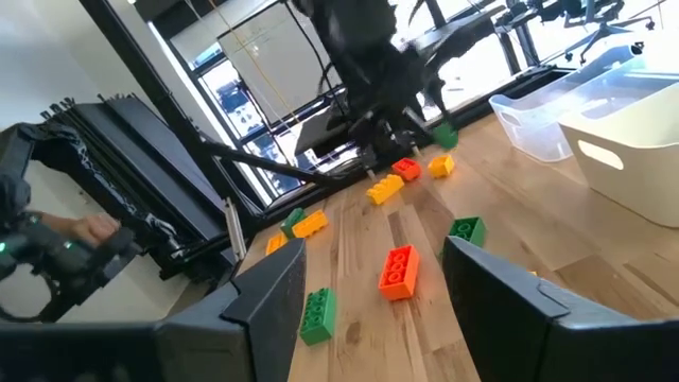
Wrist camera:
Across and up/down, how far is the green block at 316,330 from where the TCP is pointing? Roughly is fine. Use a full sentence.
For the TCP to aim directly at the green block at 316,330, the required in-plane correction is 43 mm to the left and 215 mm down.

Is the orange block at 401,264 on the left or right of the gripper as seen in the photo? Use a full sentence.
The side of the gripper that the orange block at 401,264 is on is the right.

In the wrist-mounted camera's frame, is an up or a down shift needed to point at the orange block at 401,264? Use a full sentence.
In this camera frame, the fingers aim at the orange block at 401,264 once they move down.

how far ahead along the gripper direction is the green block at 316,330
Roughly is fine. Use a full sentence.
Looking down the gripper's axis, the fingertips are behind the green block at 316,330 by 199 mm.

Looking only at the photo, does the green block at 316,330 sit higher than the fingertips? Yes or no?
No.

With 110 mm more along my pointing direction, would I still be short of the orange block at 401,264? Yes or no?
yes

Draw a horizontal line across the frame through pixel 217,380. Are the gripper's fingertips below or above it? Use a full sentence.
The gripper's fingertips appear above pixel 217,380 in the frame.

